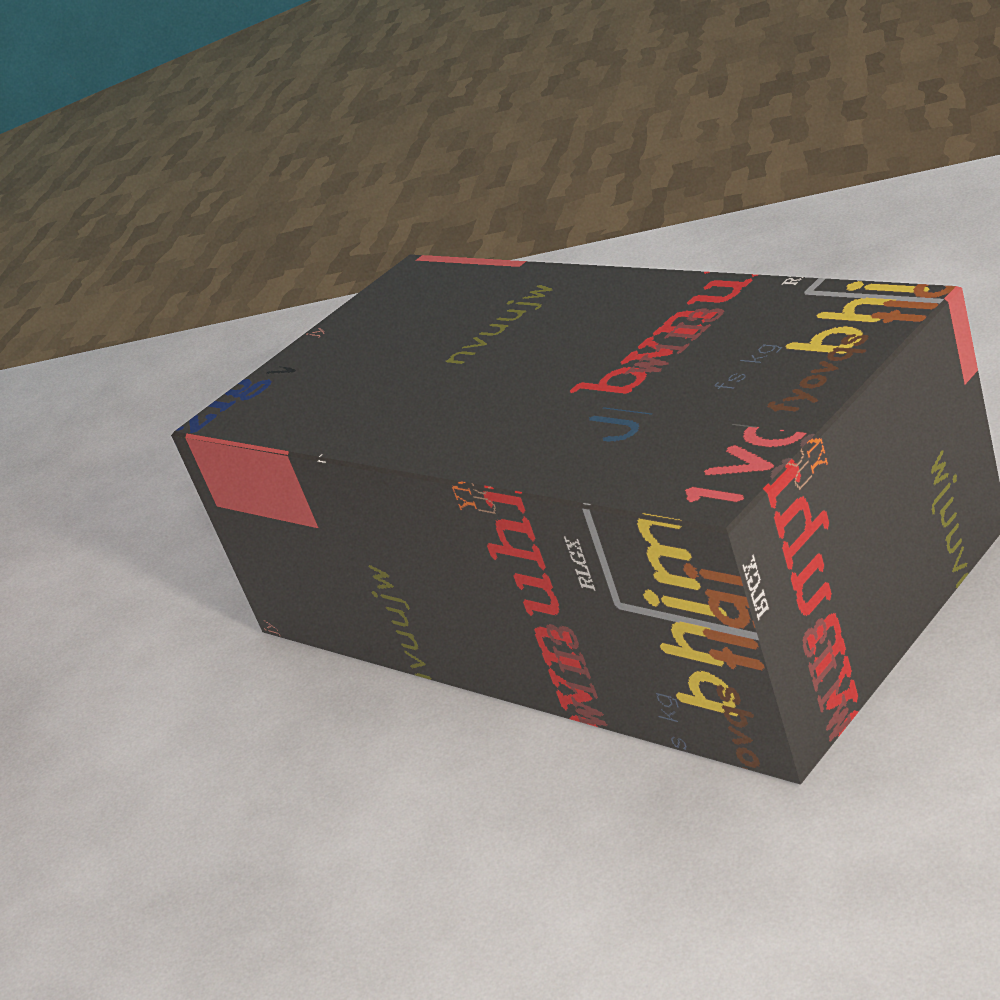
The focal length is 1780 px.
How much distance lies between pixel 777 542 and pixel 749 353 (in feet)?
0.189

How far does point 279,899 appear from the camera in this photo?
1.240 feet

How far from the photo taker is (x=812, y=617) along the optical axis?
1.155 feet

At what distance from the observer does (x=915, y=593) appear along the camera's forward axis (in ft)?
1.251

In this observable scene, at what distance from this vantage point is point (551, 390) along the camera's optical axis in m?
0.395

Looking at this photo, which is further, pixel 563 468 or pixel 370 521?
pixel 370 521

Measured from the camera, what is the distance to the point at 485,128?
269.2 cm

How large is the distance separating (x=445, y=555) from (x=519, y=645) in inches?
1.02

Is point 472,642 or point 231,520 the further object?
point 231,520

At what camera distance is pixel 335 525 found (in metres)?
0.414

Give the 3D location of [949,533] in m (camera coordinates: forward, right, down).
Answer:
(0.389, 0.098, 0.007)

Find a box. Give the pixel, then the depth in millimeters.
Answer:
[615,491], 350 millimeters

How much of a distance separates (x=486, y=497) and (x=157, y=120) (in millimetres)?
3086

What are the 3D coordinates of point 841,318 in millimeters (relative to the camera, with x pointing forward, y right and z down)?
(382, 73, -39)

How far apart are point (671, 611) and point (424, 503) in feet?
0.210

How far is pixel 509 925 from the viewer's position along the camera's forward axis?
13.78 inches

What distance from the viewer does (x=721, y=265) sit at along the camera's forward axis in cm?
57.5

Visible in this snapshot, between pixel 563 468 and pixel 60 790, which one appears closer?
pixel 563 468
